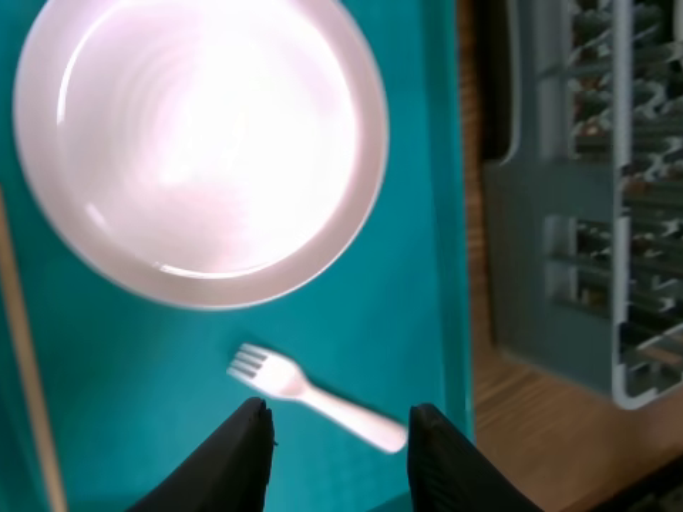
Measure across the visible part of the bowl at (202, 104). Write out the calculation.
Real size ≈ 18.8 cm
Edge pixels: (19, 154), (386, 154)
Apparent size = 386 - 19 = 367 px
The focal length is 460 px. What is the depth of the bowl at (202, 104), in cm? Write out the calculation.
Distance from the camera = focal length · real size / apparent size = 460 · 18.8 / 367 = 23.6 cm
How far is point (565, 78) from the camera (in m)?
0.268
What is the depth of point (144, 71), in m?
0.231
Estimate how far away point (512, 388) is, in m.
0.405
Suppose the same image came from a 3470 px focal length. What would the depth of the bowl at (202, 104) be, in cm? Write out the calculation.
Distance from the camera = focal length · real size / apparent size = 3470 · 18.8 / 367 = 177.8 cm
